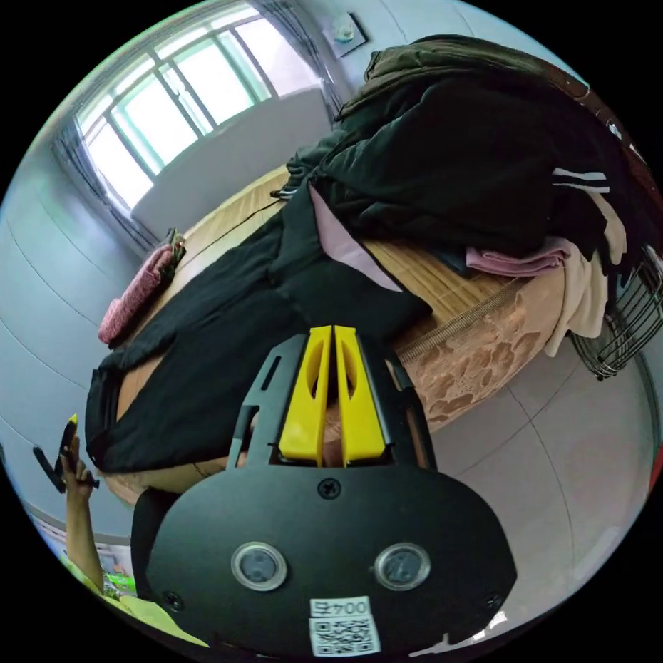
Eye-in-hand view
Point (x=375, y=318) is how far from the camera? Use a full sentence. In camera coordinates, point (x=375, y=318) has a depth of 207 millimeters.
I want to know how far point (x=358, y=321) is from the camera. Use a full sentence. Point (x=358, y=321) lies at roughly 214 millimeters from the camera.
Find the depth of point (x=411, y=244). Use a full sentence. Point (x=411, y=244) sits 276 millimeters from the camera.
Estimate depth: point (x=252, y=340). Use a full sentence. The camera sees point (x=252, y=340) at a depth of 257 millimeters.
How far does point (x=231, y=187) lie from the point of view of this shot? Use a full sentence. The estimated depth of point (x=231, y=187) from the camera is 1605 millimeters.
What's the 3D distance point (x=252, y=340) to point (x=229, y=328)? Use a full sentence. The real-world distance between point (x=252, y=340) and point (x=229, y=328) is approximately 66 millimeters.
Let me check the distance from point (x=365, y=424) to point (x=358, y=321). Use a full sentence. Between point (x=365, y=424) and point (x=358, y=321), the distance is 155 millimeters.
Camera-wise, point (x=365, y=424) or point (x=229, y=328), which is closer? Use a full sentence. Between point (x=365, y=424) and point (x=229, y=328), the one more in the foreground is point (x=365, y=424).
